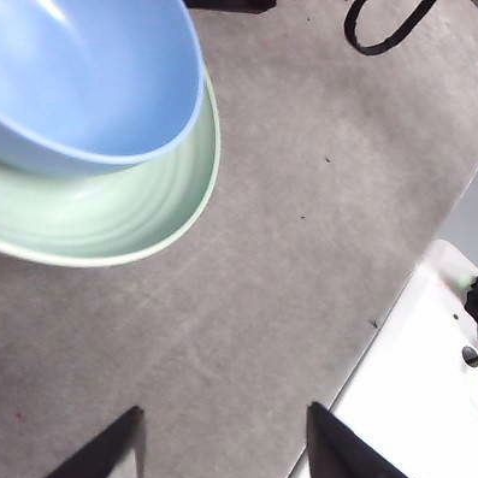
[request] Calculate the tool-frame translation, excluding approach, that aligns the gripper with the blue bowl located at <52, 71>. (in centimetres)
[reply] The move is 10.1 centimetres left and 7.8 centimetres up.
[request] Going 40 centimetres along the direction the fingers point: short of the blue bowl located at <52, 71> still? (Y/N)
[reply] N
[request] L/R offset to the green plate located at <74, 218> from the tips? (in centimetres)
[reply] Estimate: 9.2 centimetres left.
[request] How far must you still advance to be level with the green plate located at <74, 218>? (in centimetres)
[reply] It's 21.3 centimetres.
